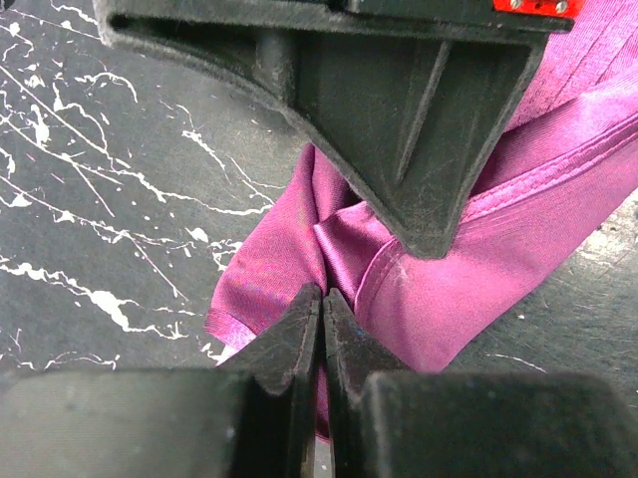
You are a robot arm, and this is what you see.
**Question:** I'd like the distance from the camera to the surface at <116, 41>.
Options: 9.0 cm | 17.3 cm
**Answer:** 9.0 cm

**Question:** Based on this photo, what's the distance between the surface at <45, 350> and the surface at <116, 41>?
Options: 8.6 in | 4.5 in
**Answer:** 8.6 in

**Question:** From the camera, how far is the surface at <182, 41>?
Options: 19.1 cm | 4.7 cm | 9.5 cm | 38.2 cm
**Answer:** 9.5 cm

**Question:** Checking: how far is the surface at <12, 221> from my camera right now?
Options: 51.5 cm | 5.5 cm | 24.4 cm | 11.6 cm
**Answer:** 24.4 cm

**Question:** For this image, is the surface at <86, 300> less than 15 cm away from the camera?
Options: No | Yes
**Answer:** No

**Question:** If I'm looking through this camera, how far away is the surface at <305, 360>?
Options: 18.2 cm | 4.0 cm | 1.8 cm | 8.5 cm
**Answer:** 8.5 cm

